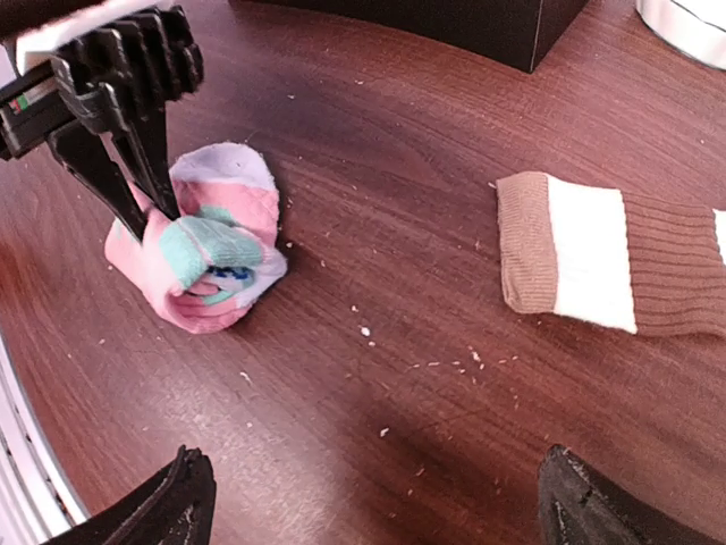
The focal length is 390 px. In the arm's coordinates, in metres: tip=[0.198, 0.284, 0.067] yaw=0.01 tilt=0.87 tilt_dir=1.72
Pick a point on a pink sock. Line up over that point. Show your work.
Pink sock: pixel (202, 266)
Spot straight below the gripper: (399, 464)
Error right in the image ≈ -0.067 m
Error up in the image ≈ 0.072 m
Image right, in the arm's axes = (cos(yaw), sin(yaw)) = (cos(0.01), sin(0.01)) = (1.000, 0.010)
Image up, in the arm's axes = (-sin(yaw), cos(yaw)) = (-0.010, 1.000)
Move = error right × image right + error up × image up = -0.067 × (1.000, 0.010) + 0.072 × (-0.010, 1.000) = (-0.068, 0.071) m
New position = tip + move = (0.198, 0.284) + (-0.068, 0.071) = (0.130, 0.355) m
Length of the move = √((-0.068)² + 0.071²) = 0.098 m
Lined up already (within 0.02 m)? 0.098 ≥ 0.02, so no
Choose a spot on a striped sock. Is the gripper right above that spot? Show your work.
Striped sock: pixel (610, 258)
Spot straight below the gripper: (399, 464)
Error right in the image ≈ 0.106 m
Error up in the image ≈ 0.081 m
Image right, in the arm's axes = (cos(yaw), sin(yaw)) = (cos(0.01), sin(0.01)) = (1.000, 0.010)
Image up, in the arm's axes = (-sin(yaw), cos(yaw)) = (-0.010, 1.000)
Move = error right × image right + error up × image up = 0.106 × (1.000, 0.010) + 0.081 × (-0.010, 1.000) = (0.105, 0.082) m
New position = tip + move = (0.198, 0.284) + (0.105, 0.082) = (0.303, 0.366) m
Length of the move = √(0.105² + 0.082²) = 0.133 m
Lined up (within 0.02 m)? 0.133 ≥ 0.02, so no
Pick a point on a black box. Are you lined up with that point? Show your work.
Black box: pixel (515, 33)
Spot straight below the gripper: (399, 464)
Error right in the image ≈ 0.091 m
Error up in the image ≈ 0.227 m
Image right, in the arm's axes = (cos(yaw), sin(yaw)) = (cos(0.01), sin(0.01)) = (1.000, 0.010)
Image up, in the arm's axes = (-sin(yaw), cos(yaw)) = (-0.010, 1.000)
Move = error right × image right + error up × image up = 0.091 × (1.000, 0.010) + 0.227 × (-0.010, 1.000) = (0.089, 0.228) m
New position = tip + move = (0.198, 0.284) + (0.089, 0.228) = (0.287, 0.512) m
Length of the move = √(0.089² + 0.228²) = 0.245 m
Lined up (within 0.02 m)? 0.245 ≥ 0.02, so no
